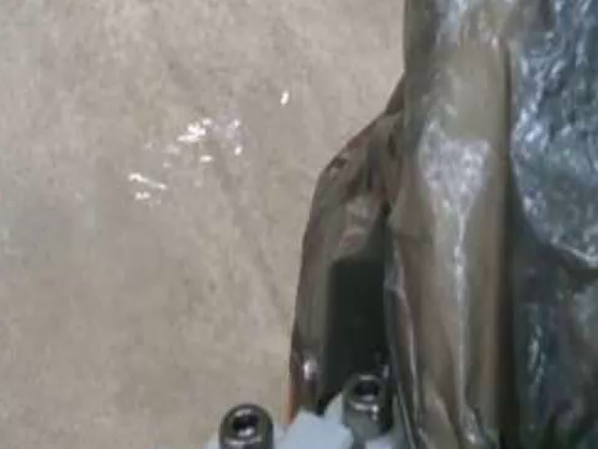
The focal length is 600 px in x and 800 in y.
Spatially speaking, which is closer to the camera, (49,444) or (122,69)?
(49,444)

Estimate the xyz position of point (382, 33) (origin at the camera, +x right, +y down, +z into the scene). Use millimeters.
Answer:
(89, -150, 638)

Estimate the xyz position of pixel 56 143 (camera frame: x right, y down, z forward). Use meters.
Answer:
(-0.181, -0.045, 0.463)

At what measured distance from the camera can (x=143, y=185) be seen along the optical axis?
18.75 inches

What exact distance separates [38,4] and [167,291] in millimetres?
210

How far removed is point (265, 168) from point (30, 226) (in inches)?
7.48

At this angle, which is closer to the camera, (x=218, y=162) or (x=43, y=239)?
(x=43, y=239)

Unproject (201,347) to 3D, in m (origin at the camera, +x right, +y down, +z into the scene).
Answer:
(-0.071, 0.069, 0.448)

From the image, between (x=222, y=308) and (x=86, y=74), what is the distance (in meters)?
0.179

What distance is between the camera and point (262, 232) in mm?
505

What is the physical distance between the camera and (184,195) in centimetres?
48.8

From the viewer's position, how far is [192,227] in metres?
0.481

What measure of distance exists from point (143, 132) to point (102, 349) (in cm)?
14.2

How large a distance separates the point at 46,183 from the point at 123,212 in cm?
5.6

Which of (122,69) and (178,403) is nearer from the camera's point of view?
(178,403)

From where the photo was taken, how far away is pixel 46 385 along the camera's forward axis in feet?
1.305

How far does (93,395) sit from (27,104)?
0.583 ft

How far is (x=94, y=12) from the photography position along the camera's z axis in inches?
20.34

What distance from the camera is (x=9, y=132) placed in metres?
0.453

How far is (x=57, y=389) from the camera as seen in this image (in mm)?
399

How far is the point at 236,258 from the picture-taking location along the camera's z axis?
0.488 m
